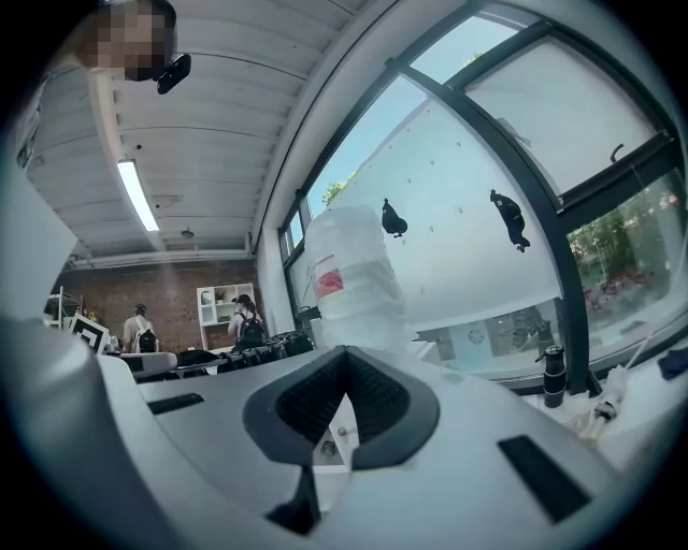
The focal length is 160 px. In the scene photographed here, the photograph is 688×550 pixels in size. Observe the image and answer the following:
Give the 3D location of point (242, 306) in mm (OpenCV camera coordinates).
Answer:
(-1520, 526, 2130)

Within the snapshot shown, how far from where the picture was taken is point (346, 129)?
1.25 meters

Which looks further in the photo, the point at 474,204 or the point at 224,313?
the point at 224,313

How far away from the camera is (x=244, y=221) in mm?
2738

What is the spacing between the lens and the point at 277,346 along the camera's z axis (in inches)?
40.31

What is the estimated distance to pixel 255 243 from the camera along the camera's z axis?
317.7 centimetres

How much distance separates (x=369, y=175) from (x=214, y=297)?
10.666 ft

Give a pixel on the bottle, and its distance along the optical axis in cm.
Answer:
(349, 269), 42.0 cm

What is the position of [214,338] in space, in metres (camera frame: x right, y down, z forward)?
(-2.393, 1.240, 2.361)

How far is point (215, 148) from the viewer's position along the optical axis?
1.28 meters

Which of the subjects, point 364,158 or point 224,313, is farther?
point 224,313

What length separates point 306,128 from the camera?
1.21 meters

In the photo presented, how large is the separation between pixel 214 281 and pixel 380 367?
150.37 inches

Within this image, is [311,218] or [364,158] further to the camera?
[311,218]

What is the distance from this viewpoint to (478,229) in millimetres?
616

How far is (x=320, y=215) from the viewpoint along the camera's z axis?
0.49 metres

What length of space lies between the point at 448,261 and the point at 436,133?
0.73m

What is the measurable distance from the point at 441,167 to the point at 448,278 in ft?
1.97
